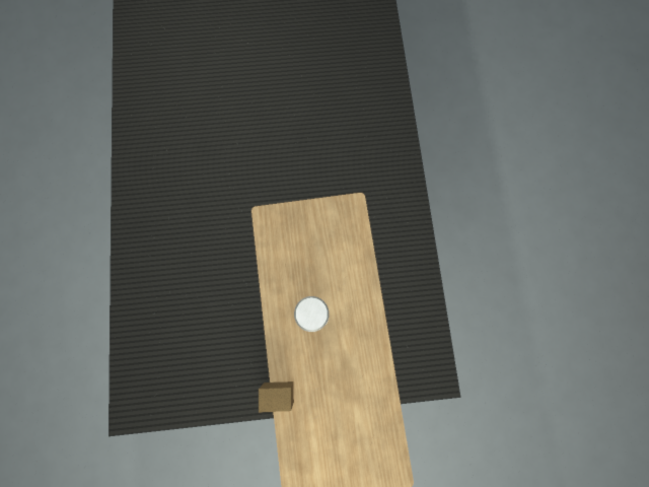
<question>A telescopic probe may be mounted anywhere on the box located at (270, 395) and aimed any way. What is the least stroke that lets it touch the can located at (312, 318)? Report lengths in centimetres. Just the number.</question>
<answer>11.9</answer>
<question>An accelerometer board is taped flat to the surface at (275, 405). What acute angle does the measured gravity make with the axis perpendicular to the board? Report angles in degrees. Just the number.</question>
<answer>0</answer>
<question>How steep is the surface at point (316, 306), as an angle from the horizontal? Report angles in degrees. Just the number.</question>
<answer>1</answer>
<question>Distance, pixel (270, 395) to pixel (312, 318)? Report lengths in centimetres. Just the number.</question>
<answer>18.0</answer>
